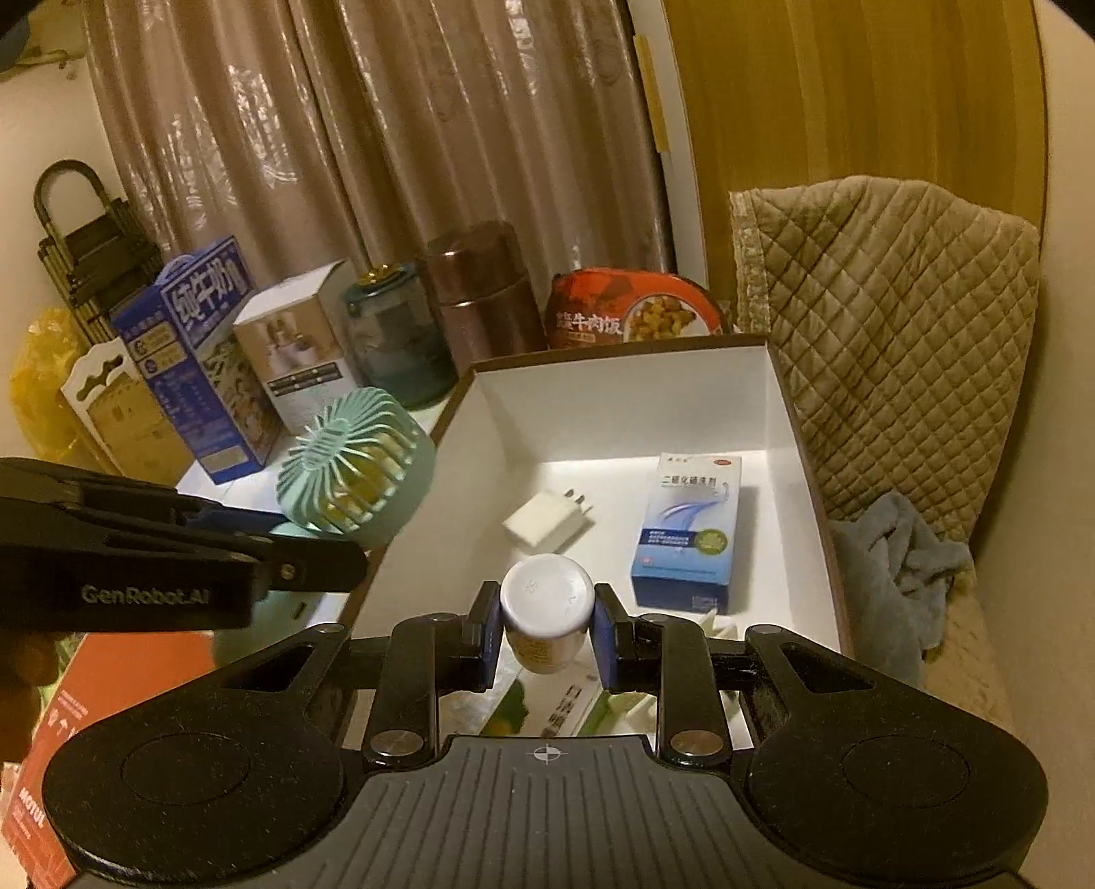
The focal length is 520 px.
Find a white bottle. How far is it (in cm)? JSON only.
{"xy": [545, 591], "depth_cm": 12.7}
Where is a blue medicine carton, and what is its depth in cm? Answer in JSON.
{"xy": [682, 563], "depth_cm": 31.8}
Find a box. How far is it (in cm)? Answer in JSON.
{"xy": [176, 325], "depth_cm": 46.4}
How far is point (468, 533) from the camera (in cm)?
39.6
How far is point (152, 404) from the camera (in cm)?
102.5
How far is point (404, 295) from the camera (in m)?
0.539
